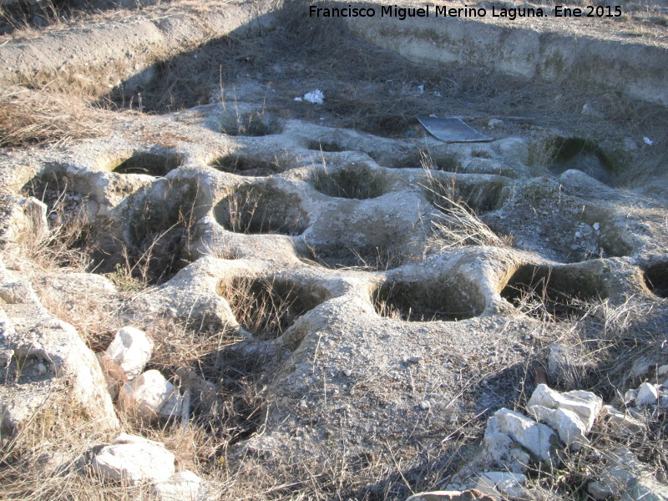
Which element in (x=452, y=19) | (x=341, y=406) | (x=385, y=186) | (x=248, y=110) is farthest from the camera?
(x=452, y=19)

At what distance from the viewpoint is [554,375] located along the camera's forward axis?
3062mm

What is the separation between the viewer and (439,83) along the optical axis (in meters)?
8.25

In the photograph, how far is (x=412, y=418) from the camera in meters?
2.84

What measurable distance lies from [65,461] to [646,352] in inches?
119

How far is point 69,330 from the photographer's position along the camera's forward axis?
2889mm

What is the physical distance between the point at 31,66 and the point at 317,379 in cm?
567

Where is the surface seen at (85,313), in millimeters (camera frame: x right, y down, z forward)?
(-1593, 404, 3590)

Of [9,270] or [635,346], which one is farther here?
[9,270]

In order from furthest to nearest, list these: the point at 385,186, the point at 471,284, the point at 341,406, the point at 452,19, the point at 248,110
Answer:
the point at 452,19
the point at 248,110
the point at 385,186
the point at 471,284
the point at 341,406

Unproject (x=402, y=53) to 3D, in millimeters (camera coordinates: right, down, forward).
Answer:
(1110, -3170, 9023)

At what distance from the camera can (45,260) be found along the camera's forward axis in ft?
14.6

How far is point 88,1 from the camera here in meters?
11.1

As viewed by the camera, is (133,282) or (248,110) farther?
(248,110)

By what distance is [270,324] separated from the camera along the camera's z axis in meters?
3.96

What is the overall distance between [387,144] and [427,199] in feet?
4.47

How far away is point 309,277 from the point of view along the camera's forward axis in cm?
407

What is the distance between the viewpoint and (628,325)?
3.39 metres

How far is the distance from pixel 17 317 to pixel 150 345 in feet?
2.45

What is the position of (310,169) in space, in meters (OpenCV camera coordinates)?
(-0.24, -0.81, 5.58)

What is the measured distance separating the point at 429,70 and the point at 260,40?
2808mm

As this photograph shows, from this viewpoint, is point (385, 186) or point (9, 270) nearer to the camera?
point (9, 270)

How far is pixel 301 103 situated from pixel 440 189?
3064 mm
